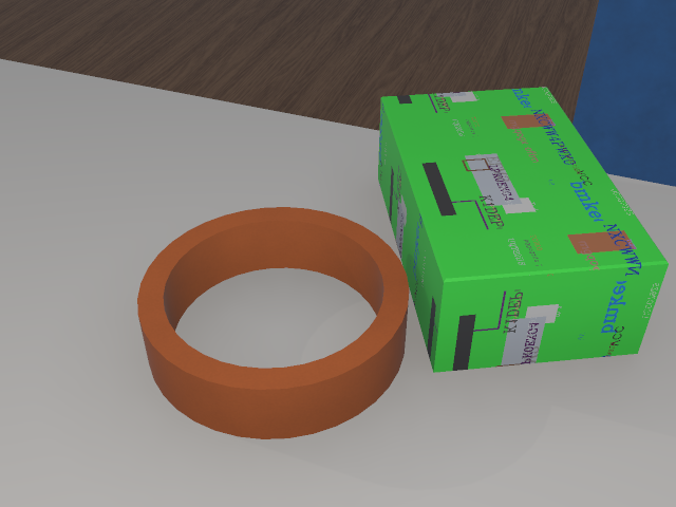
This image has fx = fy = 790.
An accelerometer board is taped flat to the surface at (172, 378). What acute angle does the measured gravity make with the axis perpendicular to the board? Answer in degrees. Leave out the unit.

90

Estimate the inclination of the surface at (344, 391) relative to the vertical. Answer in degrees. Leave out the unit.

0

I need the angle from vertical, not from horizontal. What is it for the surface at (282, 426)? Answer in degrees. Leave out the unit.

0

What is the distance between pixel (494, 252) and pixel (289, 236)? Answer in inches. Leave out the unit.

3.4

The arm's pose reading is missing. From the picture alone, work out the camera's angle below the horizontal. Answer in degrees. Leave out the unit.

39

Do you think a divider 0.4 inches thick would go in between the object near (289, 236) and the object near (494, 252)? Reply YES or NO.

NO

